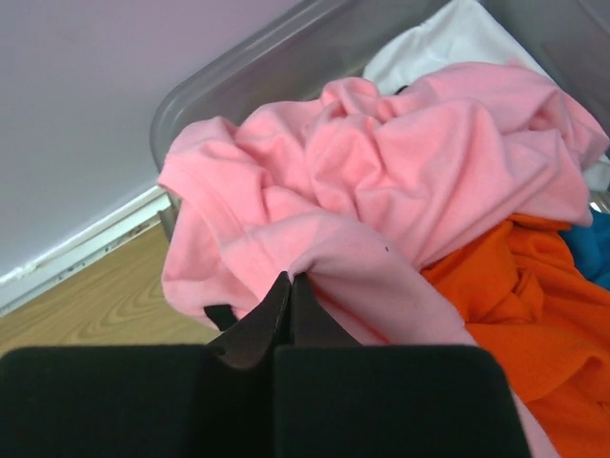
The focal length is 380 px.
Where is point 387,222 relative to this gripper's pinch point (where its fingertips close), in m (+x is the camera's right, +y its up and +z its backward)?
(0.044, 0.023, -0.030)

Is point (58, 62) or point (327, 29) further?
point (327, 29)

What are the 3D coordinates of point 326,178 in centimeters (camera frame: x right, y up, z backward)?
(1.0, 2.8, -19.8)

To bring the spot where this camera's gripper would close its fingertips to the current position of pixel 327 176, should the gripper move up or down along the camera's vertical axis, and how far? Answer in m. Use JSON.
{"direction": "up", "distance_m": 0.048}

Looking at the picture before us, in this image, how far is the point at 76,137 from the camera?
0.298m

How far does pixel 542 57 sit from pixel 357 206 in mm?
216

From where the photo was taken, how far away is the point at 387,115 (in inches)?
8.37

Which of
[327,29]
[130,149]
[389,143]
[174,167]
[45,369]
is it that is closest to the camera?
[45,369]

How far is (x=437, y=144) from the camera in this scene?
17.8 cm

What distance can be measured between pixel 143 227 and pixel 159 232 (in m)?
0.021

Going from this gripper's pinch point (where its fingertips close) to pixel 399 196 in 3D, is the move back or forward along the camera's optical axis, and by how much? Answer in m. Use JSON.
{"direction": "forward", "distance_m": 0.030}

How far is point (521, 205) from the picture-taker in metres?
0.178

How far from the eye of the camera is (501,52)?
28.2 centimetres

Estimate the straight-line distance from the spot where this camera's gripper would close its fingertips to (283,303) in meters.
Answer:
0.040

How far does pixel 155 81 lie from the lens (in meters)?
0.284

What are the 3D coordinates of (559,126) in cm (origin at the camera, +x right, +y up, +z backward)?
(15.1, 6.3, -22.3)

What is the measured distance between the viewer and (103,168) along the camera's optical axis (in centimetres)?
34.2

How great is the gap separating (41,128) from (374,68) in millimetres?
265

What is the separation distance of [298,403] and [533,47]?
0.347 m

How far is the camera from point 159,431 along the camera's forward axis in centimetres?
3.0

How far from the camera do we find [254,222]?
19.8 cm

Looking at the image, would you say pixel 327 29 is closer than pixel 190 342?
Yes

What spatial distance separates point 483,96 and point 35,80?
0.918 ft

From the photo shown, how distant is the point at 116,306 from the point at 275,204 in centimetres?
26.3

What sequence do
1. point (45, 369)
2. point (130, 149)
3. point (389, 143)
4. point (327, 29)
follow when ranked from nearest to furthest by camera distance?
point (45, 369), point (389, 143), point (327, 29), point (130, 149)

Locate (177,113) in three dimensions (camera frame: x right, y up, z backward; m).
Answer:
(-0.107, 0.099, -0.312)

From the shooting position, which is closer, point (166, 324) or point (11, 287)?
point (166, 324)
